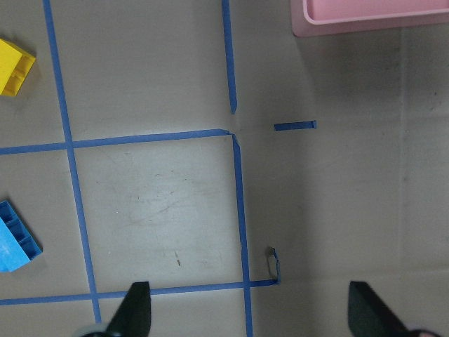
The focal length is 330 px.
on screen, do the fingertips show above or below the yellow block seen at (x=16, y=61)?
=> below
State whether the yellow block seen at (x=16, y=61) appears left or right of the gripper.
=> left
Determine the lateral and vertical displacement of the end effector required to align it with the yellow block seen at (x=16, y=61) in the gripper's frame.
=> left by 0.287 m, up by 0.167 m
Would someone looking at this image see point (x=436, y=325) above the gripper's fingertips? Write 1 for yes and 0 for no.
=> 0
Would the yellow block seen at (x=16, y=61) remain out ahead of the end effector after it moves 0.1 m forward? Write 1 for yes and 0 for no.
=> 1
